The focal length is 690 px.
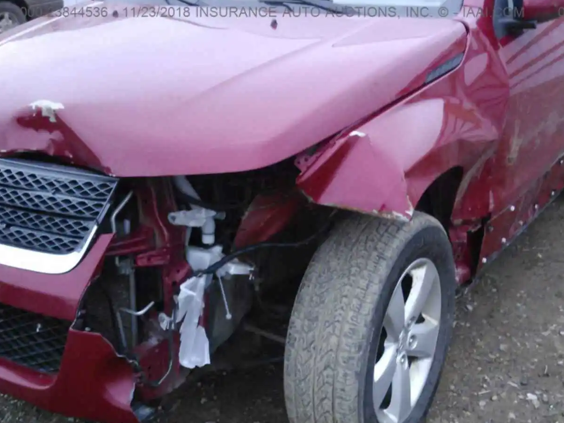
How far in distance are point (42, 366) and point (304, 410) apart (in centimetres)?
75

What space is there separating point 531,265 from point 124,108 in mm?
2609

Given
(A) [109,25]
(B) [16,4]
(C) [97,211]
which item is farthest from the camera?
(B) [16,4]

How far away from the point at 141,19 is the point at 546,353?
2.12 meters

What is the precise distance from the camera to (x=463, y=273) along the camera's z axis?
2.67 m

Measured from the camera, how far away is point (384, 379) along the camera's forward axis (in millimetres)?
2094

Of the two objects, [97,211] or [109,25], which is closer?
[97,211]

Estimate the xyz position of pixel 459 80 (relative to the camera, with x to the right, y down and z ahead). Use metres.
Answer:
(0.57, -0.42, 2.24)

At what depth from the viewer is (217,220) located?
6.67 feet

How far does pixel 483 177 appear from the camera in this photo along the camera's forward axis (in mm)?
2476

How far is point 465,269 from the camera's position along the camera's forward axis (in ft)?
8.86

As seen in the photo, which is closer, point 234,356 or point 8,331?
point 8,331

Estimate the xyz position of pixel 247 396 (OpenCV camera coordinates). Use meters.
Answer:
(-0.13, 0.72, 2.63)

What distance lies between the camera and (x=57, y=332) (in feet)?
6.12

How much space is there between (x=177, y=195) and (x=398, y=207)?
61 cm

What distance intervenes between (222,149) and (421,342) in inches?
41.3

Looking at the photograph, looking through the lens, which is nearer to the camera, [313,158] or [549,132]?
[313,158]

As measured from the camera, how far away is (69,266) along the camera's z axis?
1.74 metres

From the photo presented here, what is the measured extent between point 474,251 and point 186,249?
1.28m

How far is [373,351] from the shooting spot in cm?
196

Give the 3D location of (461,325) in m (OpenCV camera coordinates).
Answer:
(0.82, 0.52, 3.12)

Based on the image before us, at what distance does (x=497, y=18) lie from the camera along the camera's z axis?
249 cm

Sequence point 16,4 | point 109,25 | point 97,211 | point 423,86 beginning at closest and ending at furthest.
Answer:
point 97,211 → point 423,86 → point 109,25 → point 16,4
